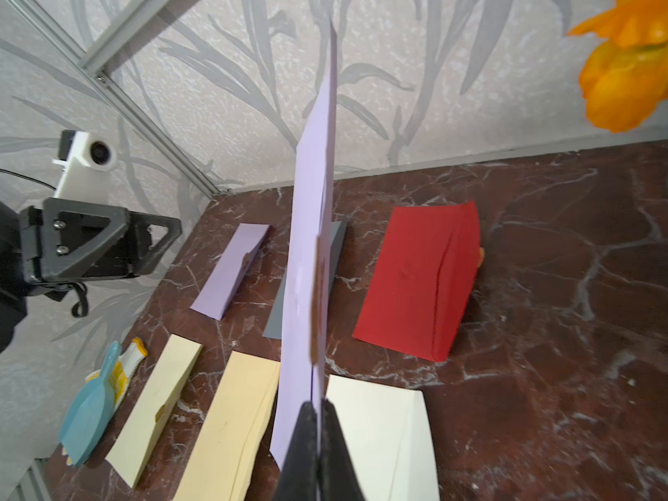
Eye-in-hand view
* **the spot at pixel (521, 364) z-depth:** 0.302 meters
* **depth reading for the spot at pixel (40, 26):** 0.539 meters
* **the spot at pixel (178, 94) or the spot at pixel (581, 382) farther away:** The spot at pixel (178, 94)
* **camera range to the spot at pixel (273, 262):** 0.559 meters
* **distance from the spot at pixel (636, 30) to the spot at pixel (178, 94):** 0.716 meters
